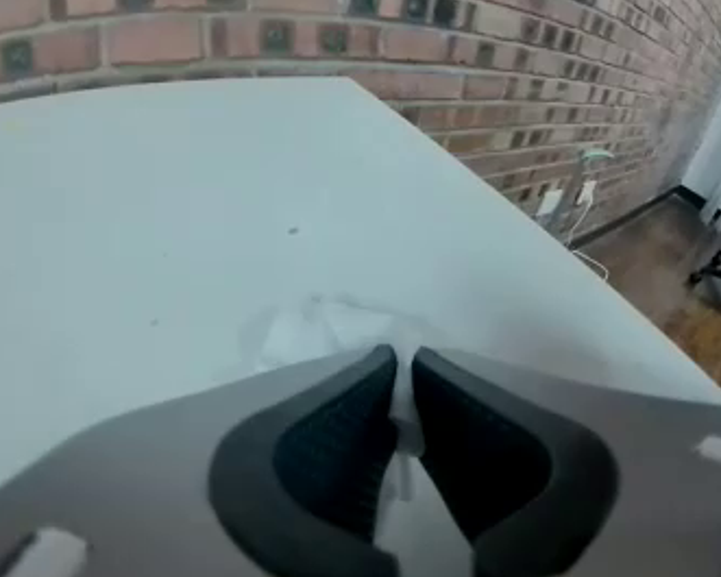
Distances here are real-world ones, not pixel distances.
Straight-line distance, the point at (301,332) to the point at (571,247): 1522 millimeters.
Straight-line distance, the point at (103,321) to the point at (218,35): 358 millimeters.
Straight-line distance, the point at (153,240) to the point at (160,379): 77 millimeters.
From the camera, the point at (571,247) is more distant than the point at (160,379) by 1193 millimeters.
